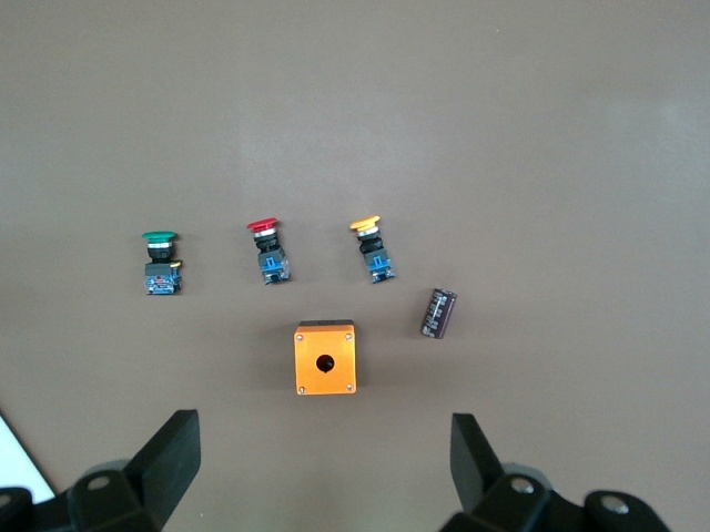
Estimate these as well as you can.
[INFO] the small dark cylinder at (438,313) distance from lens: 21.8 inches
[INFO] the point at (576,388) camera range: 23.5 inches
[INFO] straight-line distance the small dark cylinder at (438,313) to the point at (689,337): 14.2 inches
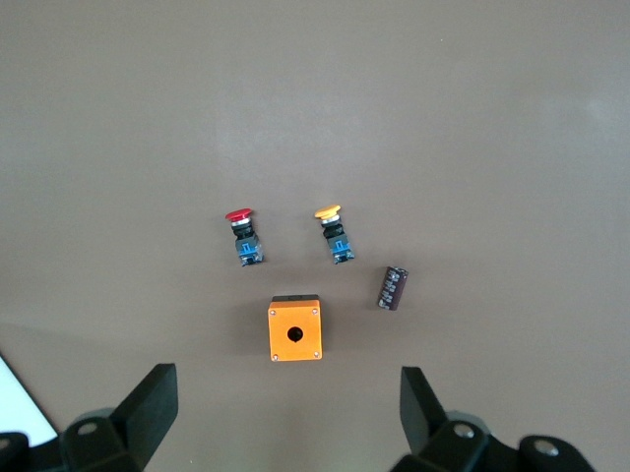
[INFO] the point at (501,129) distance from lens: 22.1 inches
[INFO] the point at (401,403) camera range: 6.1 inches
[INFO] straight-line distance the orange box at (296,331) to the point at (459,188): 12.7 inches
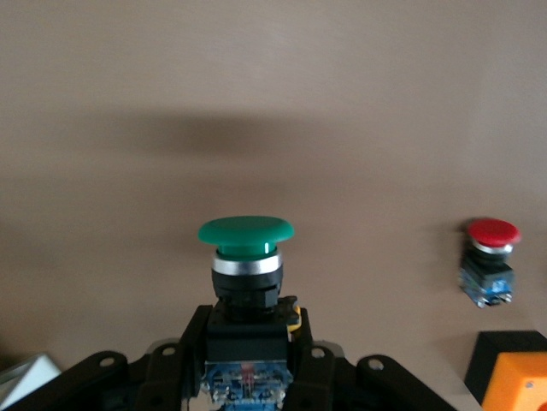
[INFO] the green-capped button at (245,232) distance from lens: 5.5 inches
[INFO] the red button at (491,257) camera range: 11.5 inches
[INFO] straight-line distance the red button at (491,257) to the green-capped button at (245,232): 10.1 inches
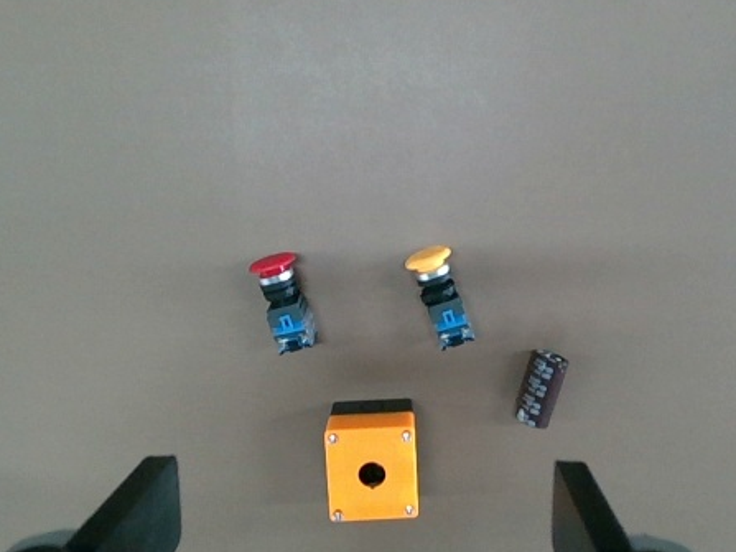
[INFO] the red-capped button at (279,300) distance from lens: 21.0 inches
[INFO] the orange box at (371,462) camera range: 20.4 inches
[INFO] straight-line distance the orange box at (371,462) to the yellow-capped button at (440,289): 5.9 inches
